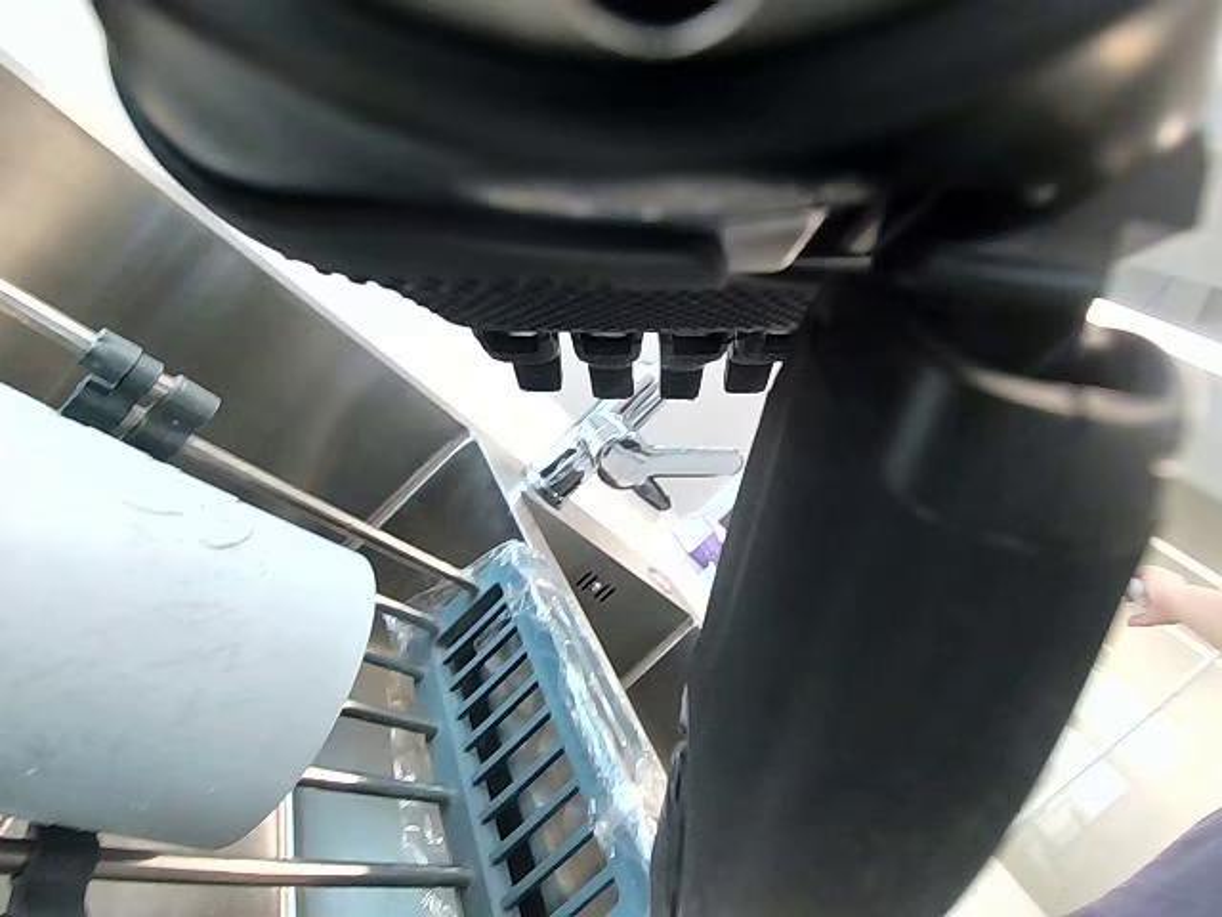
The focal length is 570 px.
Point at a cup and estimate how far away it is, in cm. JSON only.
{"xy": [153, 610], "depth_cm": 11.0}
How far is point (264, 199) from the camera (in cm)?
4.8
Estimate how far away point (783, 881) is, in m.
0.062
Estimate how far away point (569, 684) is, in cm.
24.6
